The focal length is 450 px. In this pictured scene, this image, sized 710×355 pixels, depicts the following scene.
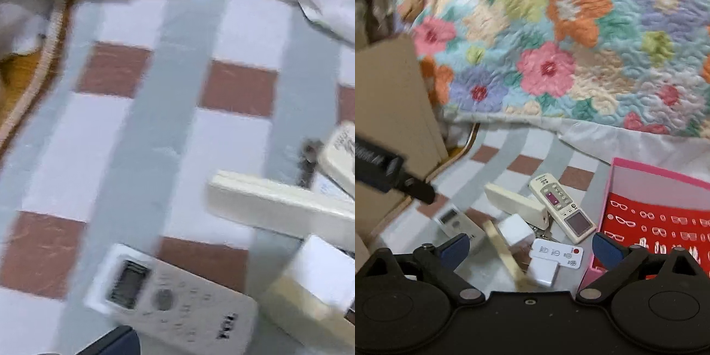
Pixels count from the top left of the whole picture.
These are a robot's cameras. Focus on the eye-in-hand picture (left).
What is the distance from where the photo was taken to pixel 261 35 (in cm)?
46.1

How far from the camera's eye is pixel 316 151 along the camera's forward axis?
392 millimetres

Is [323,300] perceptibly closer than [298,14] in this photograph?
Yes

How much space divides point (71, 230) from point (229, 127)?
6.73 inches

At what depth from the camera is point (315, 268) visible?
1.002 feet

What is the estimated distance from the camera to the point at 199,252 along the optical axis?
0.349m

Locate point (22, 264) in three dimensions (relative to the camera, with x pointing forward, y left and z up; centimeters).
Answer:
(34.9, 13.0, -6.7)

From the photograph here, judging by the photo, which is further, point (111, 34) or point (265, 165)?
point (111, 34)

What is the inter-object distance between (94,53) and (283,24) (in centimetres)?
20.4

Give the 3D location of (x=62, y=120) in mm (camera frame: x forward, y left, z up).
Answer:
(426, 113, 56)

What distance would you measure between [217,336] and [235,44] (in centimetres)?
30.3

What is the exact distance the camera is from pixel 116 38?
47.2 cm

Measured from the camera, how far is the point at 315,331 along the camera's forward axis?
27.3cm

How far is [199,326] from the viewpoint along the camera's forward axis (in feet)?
0.995

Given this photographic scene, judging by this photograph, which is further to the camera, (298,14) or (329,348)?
(298,14)

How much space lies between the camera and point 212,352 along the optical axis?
293 millimetres

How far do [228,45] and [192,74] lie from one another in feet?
0.175
